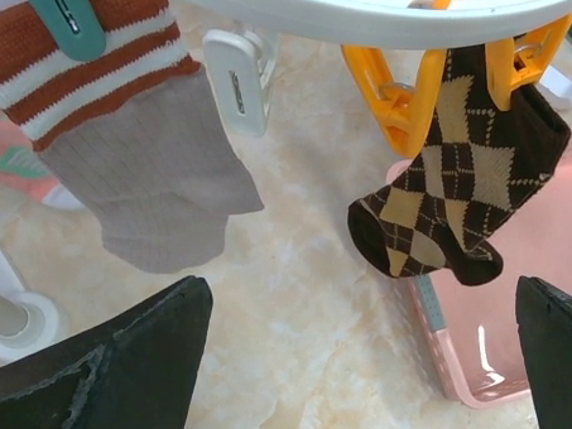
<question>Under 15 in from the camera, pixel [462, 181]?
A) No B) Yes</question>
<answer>B</answer>
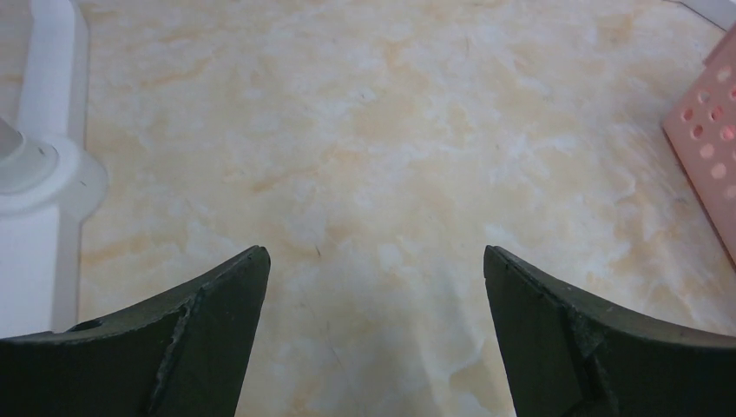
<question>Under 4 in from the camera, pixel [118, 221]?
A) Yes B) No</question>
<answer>B</answer>
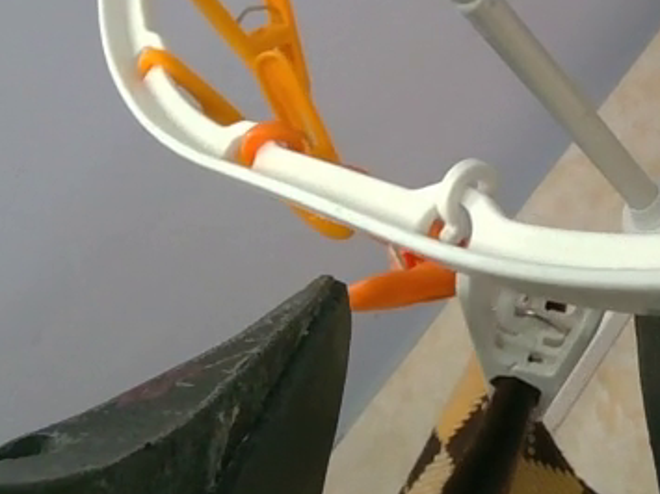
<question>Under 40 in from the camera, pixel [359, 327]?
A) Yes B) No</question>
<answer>A</answer>
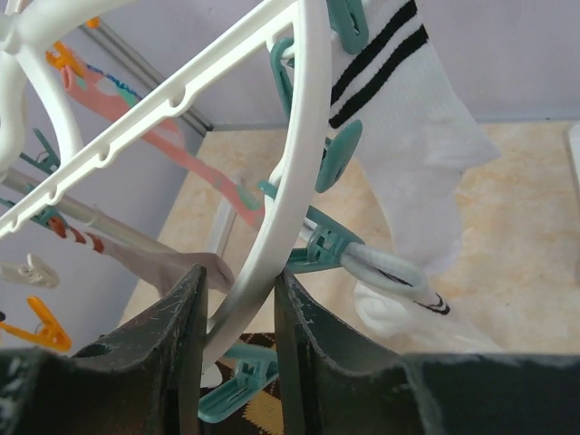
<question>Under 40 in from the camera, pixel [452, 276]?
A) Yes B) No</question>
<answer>A</answer>
